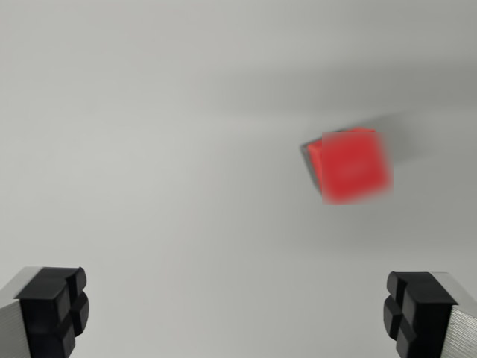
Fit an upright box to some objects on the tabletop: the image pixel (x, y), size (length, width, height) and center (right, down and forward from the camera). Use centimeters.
1. red cube: [346, 165], [6.8, 5.7, 10.8], [10.8, -2.1, 39.4] cm

